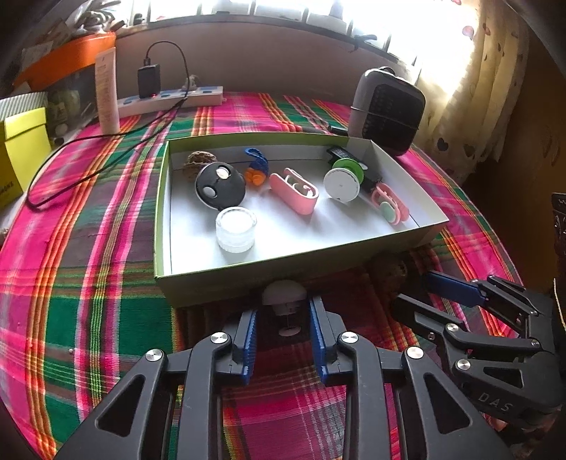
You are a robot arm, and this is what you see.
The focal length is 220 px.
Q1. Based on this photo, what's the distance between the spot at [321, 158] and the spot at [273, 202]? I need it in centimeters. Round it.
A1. 10 centimeters

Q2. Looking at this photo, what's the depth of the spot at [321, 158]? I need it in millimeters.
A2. 237 millimeters

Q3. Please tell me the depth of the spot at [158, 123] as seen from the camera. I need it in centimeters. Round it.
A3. 27 centimeters

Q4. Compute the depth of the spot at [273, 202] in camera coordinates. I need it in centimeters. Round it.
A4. 18 centimeters

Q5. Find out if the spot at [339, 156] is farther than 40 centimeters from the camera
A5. no

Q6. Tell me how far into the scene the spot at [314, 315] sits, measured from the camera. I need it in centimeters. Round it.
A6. 9 centimeters

